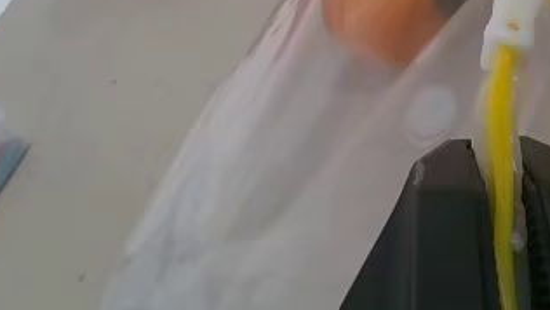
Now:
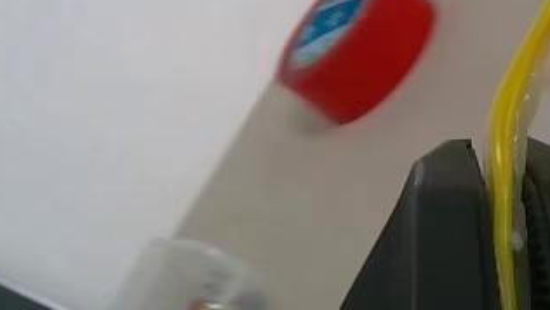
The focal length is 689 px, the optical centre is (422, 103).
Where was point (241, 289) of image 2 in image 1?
out of view
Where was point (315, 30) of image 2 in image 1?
out of view
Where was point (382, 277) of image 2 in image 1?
on the gripper
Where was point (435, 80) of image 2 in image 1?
out of view
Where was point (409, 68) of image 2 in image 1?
out of view
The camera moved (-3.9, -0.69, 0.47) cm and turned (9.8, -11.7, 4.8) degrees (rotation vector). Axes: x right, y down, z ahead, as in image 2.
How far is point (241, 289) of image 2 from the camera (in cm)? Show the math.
In image 1: out of view, so can't triangulate
Estimated depth ≈ 36.8 cm
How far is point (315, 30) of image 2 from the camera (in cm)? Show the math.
In image 1: out of view, so can't triangulate
Estimated depth ≈ 44.9 cm
